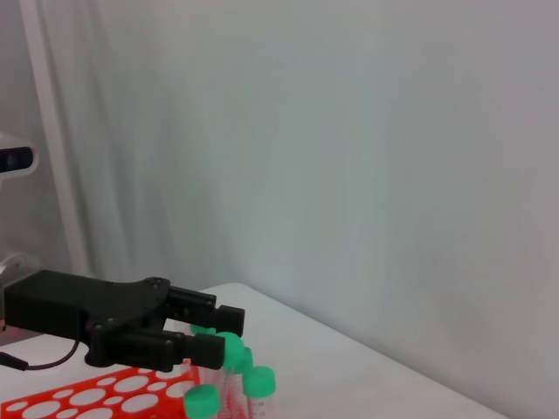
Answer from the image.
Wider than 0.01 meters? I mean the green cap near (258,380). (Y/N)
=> Y
